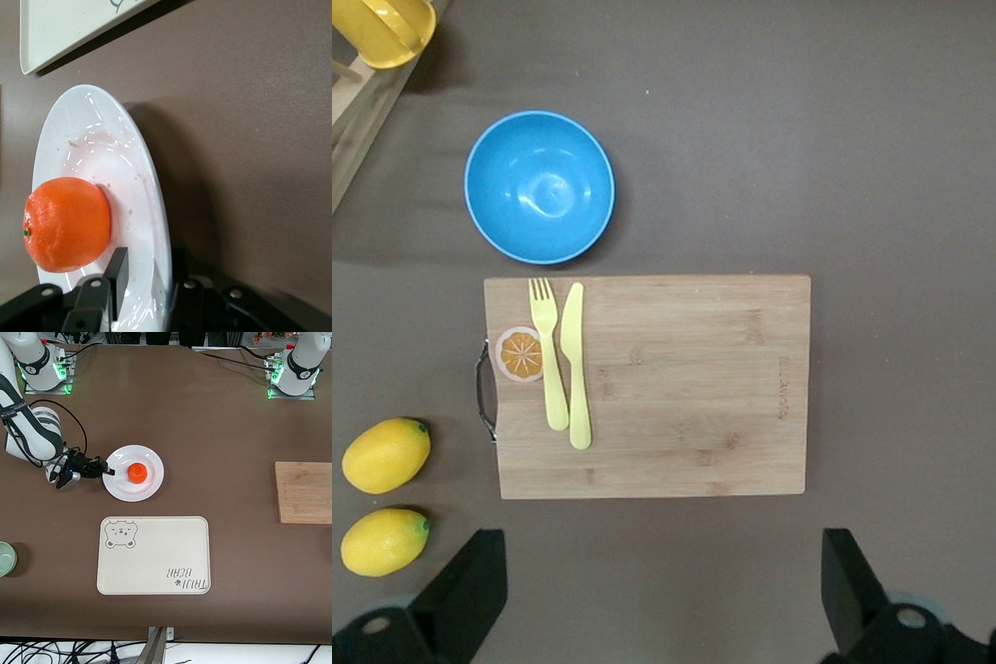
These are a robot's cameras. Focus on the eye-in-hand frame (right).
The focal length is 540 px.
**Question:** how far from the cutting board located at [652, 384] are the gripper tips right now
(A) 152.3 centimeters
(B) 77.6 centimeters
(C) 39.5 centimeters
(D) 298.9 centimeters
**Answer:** (C) 39.5 centimeters

